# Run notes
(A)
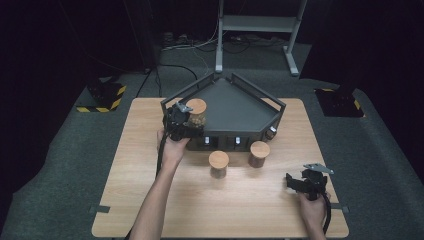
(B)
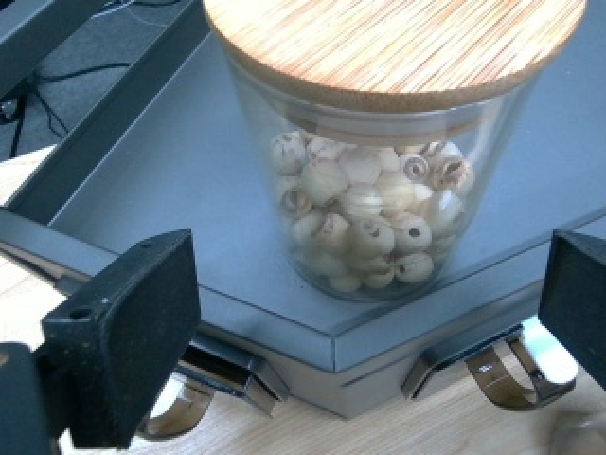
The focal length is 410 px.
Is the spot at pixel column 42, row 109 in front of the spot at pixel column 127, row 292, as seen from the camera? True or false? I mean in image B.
false
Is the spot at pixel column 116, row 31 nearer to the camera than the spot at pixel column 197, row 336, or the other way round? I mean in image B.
spot at pixel column 197, row 336
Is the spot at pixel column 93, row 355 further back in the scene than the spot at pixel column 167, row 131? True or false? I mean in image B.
false
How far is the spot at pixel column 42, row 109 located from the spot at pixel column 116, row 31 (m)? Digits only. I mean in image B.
0.45
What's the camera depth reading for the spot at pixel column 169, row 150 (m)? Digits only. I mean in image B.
0.18
